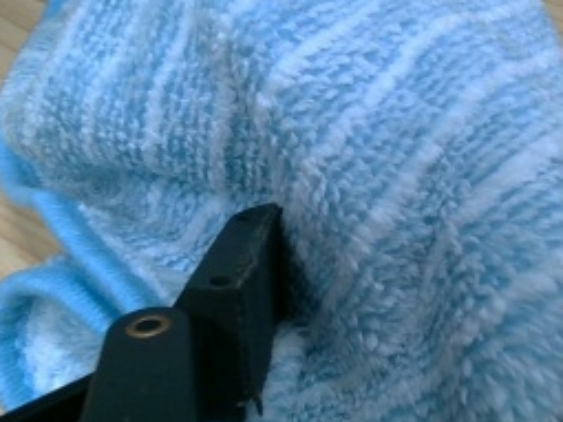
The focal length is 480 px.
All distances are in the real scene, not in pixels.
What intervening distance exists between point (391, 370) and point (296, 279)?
2.6cm

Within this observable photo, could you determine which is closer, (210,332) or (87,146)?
(210,332)

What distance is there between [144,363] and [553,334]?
56 millimetres

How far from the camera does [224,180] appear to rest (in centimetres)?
10.3

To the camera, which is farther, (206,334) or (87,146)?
(87,146)

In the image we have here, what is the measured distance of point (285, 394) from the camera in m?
0.085

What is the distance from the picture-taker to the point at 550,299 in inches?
2.57

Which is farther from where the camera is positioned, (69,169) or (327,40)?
(69,169)

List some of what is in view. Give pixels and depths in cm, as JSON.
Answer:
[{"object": "cloth", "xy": [409, 186], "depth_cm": 7.9}]

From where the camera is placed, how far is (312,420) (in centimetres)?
8.1

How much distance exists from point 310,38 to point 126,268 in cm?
5.8

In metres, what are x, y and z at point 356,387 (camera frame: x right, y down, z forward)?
(0.013, 0.030, 0.080)

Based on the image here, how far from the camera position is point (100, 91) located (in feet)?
0.367

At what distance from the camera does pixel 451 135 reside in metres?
0.079

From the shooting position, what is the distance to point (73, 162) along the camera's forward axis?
11.5 cm

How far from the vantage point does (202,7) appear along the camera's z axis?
105 millimetres

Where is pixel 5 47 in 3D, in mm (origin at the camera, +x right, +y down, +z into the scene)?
(-90, -54, 173)

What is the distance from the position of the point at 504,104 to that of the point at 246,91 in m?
0.048
